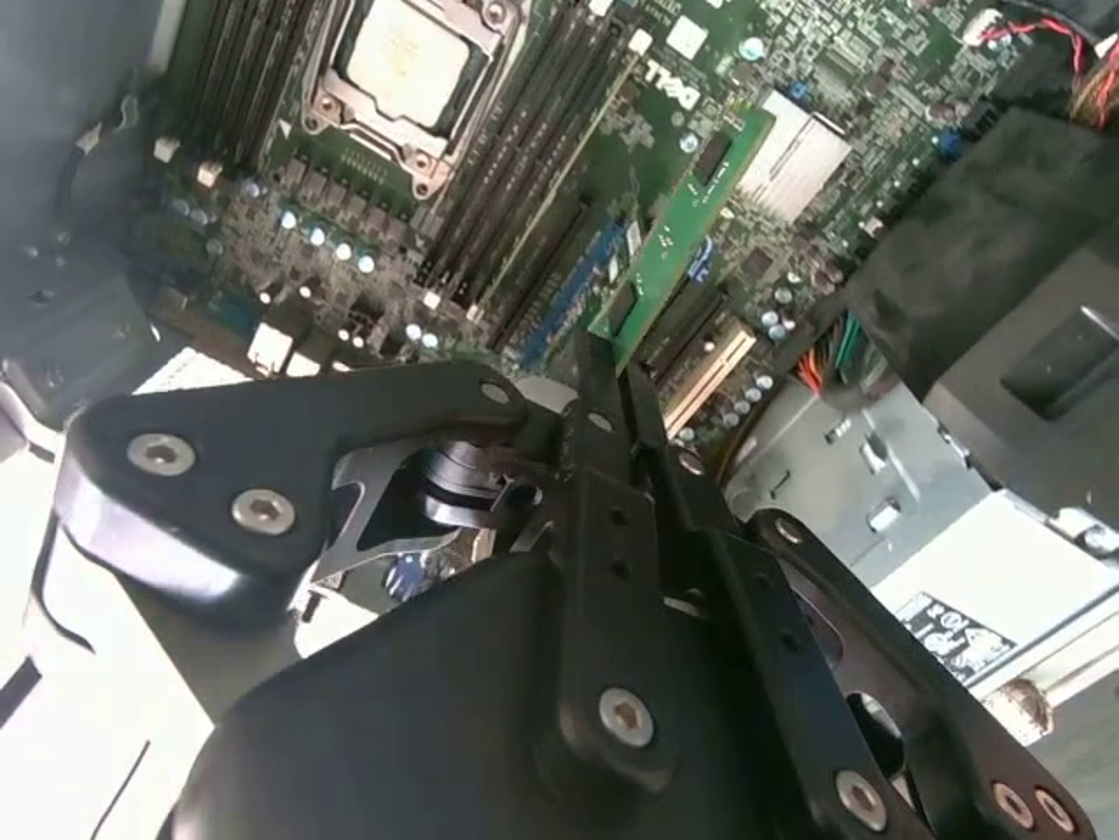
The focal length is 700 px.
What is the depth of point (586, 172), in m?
0.318
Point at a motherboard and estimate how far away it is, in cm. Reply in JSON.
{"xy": [394, 179], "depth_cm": 32.4}
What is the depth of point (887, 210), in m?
0.314
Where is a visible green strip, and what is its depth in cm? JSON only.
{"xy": [693, 209], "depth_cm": 16.0}
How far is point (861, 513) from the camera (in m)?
0.275
